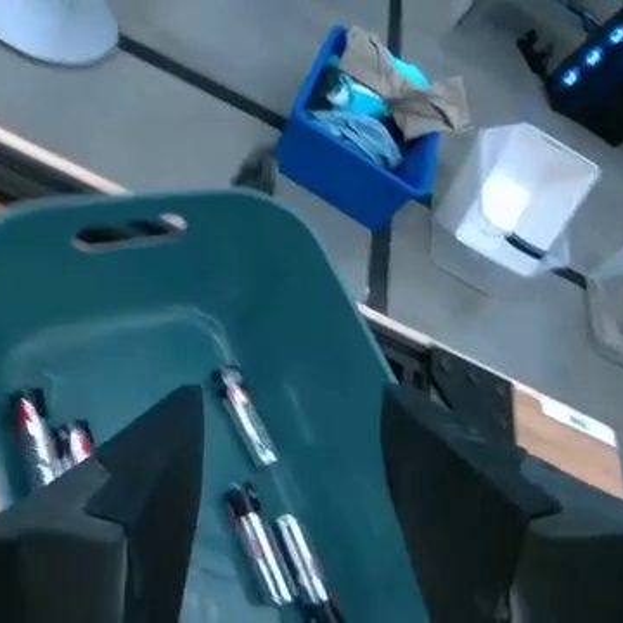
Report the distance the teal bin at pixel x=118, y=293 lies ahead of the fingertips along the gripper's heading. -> 13.7 cm or so.
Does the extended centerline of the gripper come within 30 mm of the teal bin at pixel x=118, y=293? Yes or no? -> No
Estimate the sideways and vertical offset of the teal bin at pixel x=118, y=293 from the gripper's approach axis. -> The gripper should go 6.2 cm to the left and 2.1 cm down.
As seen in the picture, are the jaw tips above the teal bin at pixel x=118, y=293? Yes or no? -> No.
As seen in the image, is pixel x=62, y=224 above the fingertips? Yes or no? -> Yes.
